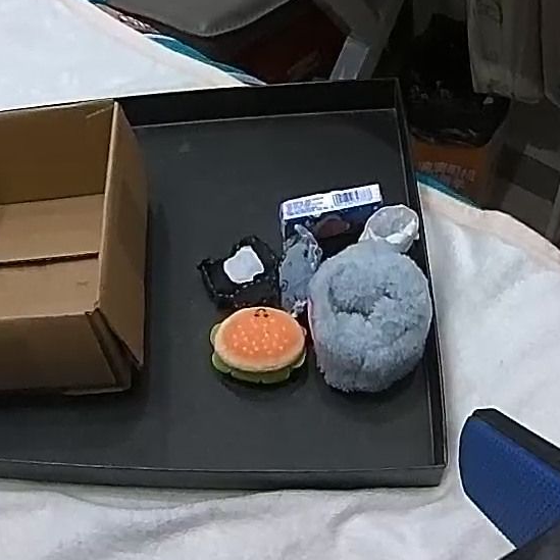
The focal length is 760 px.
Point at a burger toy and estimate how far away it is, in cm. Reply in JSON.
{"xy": [257, 343], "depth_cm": 47.3}
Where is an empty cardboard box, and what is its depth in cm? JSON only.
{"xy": [20, 261], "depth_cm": 57.2}
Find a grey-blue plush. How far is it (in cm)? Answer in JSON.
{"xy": [372, 317], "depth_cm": 44.4}
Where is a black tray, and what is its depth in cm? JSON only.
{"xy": [194, 460], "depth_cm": 45.7}
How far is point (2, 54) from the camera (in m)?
0.791
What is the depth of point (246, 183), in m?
0.603
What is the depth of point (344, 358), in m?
0.442
